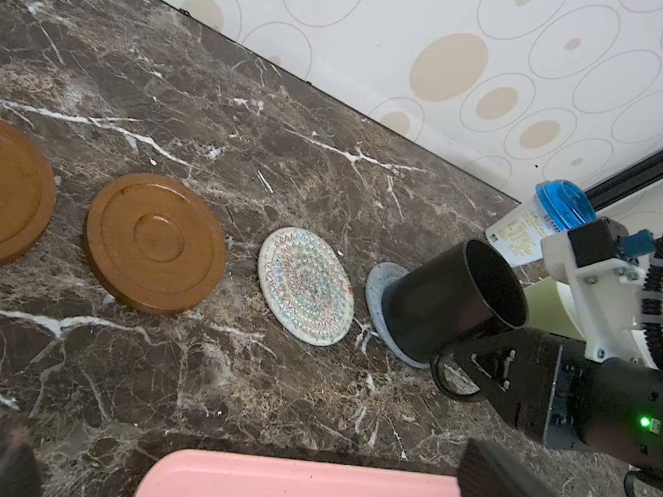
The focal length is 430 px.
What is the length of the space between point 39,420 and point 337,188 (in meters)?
0.366

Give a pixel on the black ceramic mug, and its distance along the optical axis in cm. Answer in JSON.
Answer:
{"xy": [451, 299], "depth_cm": 39.2}

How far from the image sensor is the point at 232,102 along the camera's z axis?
0.448 meters

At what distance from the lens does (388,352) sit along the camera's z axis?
433 mm

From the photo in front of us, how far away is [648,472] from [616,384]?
0.147 ft

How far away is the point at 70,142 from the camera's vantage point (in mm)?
296

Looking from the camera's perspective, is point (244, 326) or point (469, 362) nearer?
point (244, 326)

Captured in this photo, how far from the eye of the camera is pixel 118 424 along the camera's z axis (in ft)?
0.794

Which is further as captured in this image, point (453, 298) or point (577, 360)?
point (453, 298)

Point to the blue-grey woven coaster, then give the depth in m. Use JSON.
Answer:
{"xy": [379, 293], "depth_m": 0.455}

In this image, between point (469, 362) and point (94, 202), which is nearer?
point (94, 202)

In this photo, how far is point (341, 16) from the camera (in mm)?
548

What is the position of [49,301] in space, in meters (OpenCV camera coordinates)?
(-0.177, 0.032, 0.242)

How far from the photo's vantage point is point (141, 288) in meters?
0.276

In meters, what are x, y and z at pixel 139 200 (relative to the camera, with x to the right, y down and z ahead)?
(-0.148, -0.034, 0.305)

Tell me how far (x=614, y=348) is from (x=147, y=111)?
39.5 centimetres

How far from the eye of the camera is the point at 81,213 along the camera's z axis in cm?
27.9

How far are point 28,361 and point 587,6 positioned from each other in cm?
70.8

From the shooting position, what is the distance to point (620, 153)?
2.744 ft
